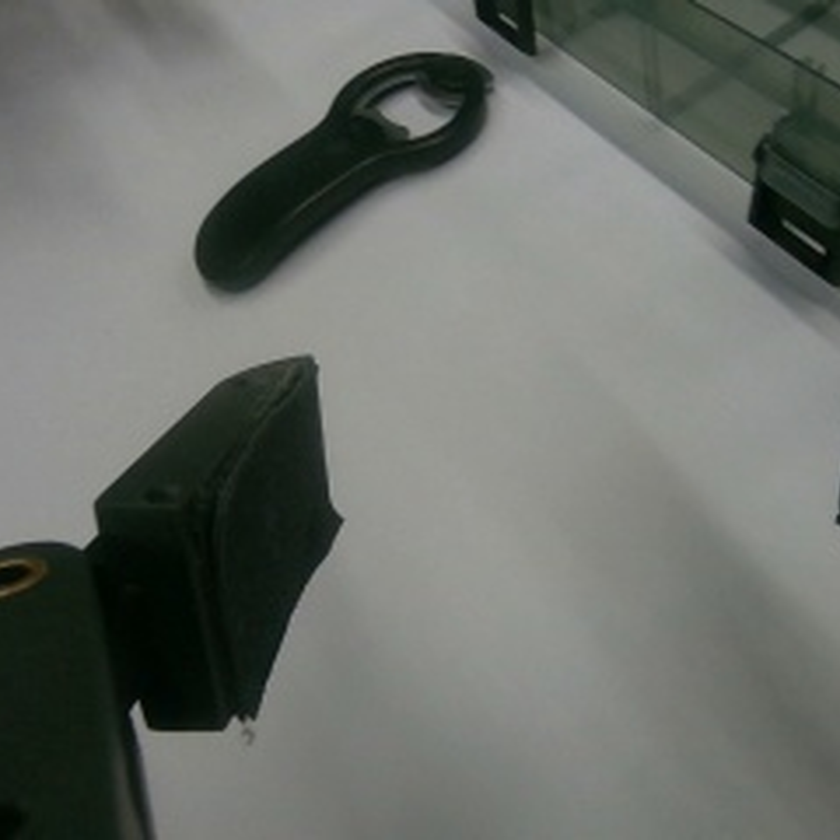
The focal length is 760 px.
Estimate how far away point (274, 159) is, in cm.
21.1
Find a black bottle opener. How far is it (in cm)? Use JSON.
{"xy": [358, 148], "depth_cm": 20.8}
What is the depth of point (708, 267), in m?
0.177
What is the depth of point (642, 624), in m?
0.141
